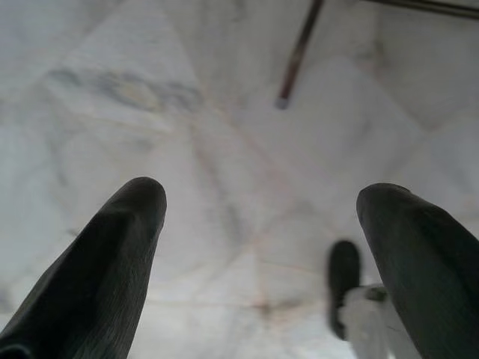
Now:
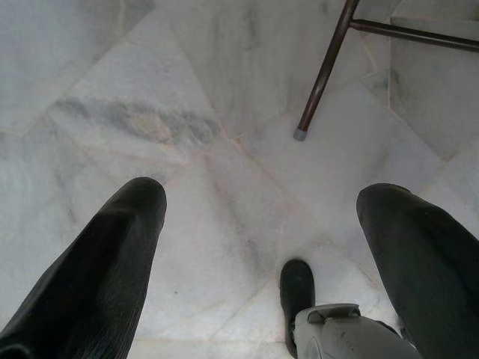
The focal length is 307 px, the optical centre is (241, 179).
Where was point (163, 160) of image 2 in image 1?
[149, 127]
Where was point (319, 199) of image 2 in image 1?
[300, 167]
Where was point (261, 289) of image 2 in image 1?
[240, 254]
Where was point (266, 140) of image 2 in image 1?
[249, 109]
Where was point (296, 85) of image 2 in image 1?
[280, 56]
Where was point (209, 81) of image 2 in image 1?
[195, 52]
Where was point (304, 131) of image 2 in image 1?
[285, 99]
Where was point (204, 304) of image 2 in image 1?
[184, 267]
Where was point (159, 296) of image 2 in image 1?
hidden
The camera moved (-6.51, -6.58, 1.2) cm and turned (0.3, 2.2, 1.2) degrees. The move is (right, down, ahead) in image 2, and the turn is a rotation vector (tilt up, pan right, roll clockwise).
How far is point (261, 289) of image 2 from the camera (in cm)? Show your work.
In image 1: (240, 254)
Lens distortion: small
With the camera's turn undone = (240, 254) rotated by (-0.3, -2.2, -1.2) degrees = (230, 256)
Disparity in y = 256 - 289 = -33 px
Pixels from centre = 256 - 179 = 77 px
Depth = (focal length × move down - pixels from centre × move ahead) / disparity = (307 × (-6.58) - 77 × 1.2) / (-33) = (-2020.06 - 92.4) / (-33) = -2112.46 / (-33) = 64.0 cm
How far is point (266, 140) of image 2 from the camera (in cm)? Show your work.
In image 1: (249, 109)
Lens distortion: small
With the camera's turn undone = (249, 109) rotated by (-0.3, -2.2, -1.2) degrees = (236, 111)
Disparity in x = 236 - 266 = -30 px
Pixels from centre = 236 - 241 = -5 px
Depth = (focal length × move right - pixels from centre × move ahead) / disparity = (307 × (-6.51) - (-5) × 1.2) / (-30) = (-1998.57 - (-6)) / (-30) = -1992.57 / (-30) = 66.4 cm
